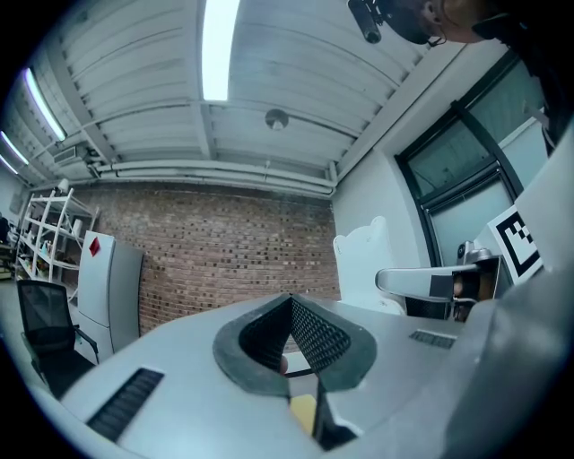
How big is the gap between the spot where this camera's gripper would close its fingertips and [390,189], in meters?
1.46

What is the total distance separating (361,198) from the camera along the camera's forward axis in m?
1.49

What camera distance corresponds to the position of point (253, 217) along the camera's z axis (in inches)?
66.78

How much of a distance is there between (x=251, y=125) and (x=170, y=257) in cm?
174.5

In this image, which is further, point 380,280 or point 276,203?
point 276,203

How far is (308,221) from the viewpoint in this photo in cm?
190.4

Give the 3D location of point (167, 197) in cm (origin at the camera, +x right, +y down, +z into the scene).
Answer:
(-160.6, -39.3, 143.3)

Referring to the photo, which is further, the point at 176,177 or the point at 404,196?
the point at 176,177

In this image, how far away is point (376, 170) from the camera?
126.8 centimetres

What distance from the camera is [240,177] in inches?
60.02

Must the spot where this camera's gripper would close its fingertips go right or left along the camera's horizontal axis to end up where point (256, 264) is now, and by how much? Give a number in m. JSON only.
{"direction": "left", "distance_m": 0.363}

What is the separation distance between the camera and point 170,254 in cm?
125.8

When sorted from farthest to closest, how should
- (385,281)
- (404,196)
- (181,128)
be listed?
(181,128) → (404,196) → (385,281)

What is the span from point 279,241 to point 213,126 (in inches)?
62.15

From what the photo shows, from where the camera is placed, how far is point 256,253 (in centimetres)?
155.8

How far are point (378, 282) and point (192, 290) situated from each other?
1.70 m

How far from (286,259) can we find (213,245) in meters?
0.88

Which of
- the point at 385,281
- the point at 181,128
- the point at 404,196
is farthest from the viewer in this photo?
the point at 181,128

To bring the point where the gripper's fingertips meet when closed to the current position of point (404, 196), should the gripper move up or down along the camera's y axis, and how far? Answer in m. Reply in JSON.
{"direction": "up", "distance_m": 0.327}

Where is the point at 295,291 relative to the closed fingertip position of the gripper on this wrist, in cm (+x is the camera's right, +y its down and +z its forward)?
(8.7, 72.7, 142.1)

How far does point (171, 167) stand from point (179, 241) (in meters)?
0.90

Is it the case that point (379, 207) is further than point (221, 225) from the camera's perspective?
No

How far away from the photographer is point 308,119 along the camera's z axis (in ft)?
3.98

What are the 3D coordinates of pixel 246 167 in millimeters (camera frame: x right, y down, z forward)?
(-468, -678, 1420)

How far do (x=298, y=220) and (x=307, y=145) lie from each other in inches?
39.30

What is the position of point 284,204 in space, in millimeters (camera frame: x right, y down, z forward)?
(-40, -314, 1886)

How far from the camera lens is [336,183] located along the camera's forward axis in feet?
5.65
